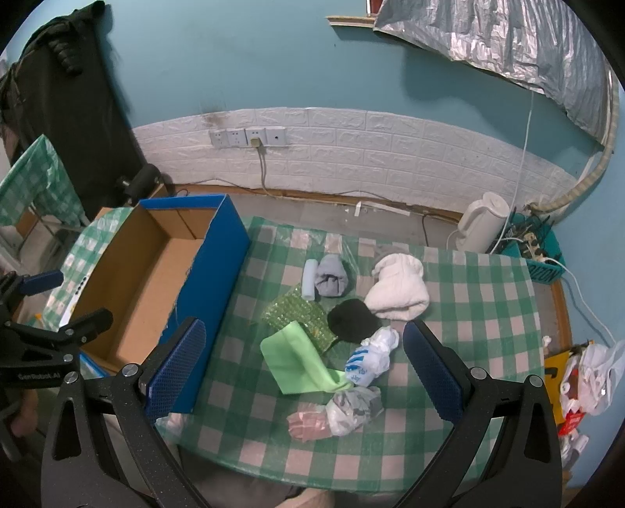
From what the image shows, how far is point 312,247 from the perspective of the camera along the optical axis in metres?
0.409

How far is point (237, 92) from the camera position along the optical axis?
695 mm

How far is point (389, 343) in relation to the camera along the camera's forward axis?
28.8 centimetres

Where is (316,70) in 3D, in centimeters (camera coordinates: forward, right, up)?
(58.4, 4.4, 56.1)

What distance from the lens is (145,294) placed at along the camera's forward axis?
384mm

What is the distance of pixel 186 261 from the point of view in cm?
42.1

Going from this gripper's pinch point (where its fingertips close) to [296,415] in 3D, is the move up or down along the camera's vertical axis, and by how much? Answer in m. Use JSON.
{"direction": "down", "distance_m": 0.154}

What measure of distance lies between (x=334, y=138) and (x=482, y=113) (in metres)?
0.536

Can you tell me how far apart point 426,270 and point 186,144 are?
3.471ft

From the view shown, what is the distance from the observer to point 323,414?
0.236m

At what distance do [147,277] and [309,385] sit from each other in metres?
0.365

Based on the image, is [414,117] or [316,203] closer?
[414,117]

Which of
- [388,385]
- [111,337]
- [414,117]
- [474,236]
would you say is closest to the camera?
[388,385]

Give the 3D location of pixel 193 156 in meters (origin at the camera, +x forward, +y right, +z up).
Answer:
(0.979, -0.507, 0.449)

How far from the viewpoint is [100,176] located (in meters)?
0.793

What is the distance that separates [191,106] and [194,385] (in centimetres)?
95.5

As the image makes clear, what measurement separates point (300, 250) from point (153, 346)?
30.1cm

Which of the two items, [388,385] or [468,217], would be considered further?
[468,217]

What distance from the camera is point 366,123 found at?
2.285 ft

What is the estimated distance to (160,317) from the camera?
1.160 ft

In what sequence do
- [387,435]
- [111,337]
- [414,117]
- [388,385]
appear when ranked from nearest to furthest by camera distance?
[387,435] → [388,385] → [111,337] → [414,117]

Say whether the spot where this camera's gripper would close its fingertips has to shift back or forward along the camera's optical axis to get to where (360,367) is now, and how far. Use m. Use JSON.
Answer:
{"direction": "forward", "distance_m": 0.138}

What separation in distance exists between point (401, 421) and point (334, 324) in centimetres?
17.3

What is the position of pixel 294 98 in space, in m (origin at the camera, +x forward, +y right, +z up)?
(0.682, -0.025, 0.513)

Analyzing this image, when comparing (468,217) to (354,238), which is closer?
(354,238)

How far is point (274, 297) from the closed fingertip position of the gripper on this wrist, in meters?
0.243

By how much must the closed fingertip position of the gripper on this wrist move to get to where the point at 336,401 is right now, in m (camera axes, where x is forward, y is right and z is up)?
(0.114, 0.040, -0.138)
